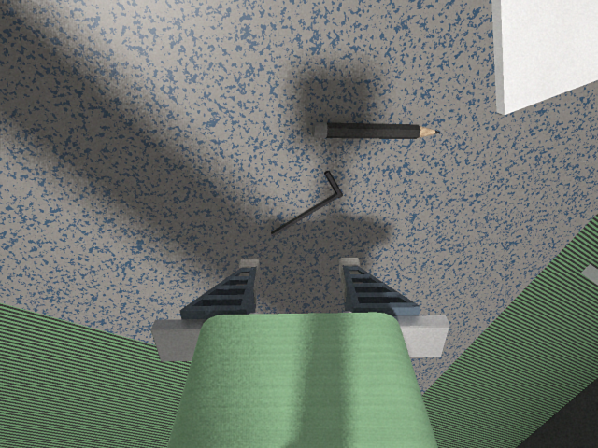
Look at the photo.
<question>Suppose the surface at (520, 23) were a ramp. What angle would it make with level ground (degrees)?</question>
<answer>0</answer>
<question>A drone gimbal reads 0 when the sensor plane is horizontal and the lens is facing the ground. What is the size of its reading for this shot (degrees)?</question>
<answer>30</answer>
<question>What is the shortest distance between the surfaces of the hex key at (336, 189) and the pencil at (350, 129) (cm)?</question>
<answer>2.4</answer>
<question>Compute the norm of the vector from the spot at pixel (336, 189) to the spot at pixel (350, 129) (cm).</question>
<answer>4.6</answer>
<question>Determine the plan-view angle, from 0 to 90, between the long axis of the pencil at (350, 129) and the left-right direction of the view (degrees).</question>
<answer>3</answer>
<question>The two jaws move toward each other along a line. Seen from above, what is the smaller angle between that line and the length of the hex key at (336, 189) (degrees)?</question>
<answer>29</answer>
